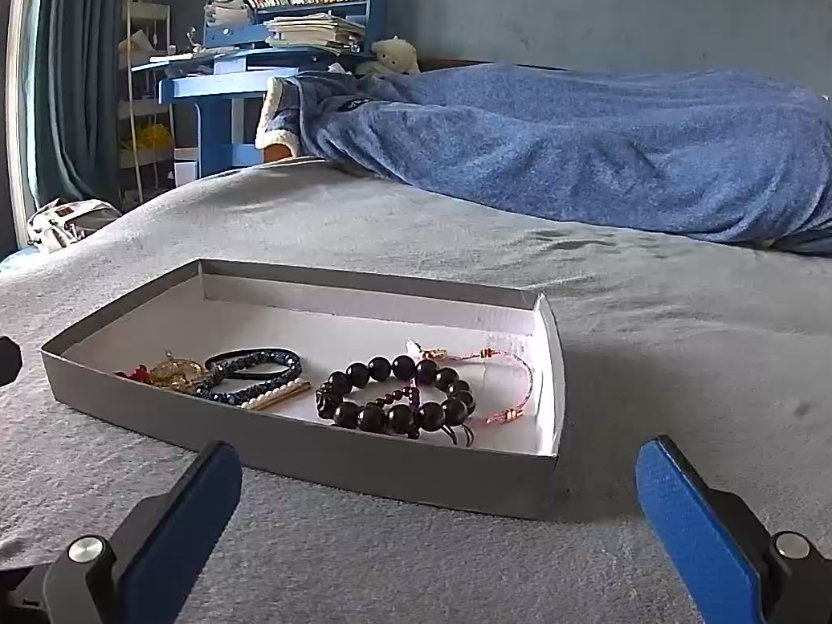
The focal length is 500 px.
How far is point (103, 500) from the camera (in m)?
0.178
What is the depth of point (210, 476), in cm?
9.3
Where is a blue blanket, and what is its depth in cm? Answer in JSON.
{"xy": [723, 157], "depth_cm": 82.2}
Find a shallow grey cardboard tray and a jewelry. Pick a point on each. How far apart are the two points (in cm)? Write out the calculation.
Shallow grey cardboard tray: pixel (384, 465), depth ≈ 19.9 cm
Jewelry: pixel (415, 418), depth ≈ 24.6 cm
Offset in the image plane ≈ 1.5 cm
Depth offset = 24.6 − 19.9 = 4.7 cm
Distance = √(offset in the image plane² + depth offset²) = √(1.5² + 4.7²) = 4.9 cm
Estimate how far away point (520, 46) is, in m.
1.584
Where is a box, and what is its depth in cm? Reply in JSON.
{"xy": [201, 309], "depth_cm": 37.9}
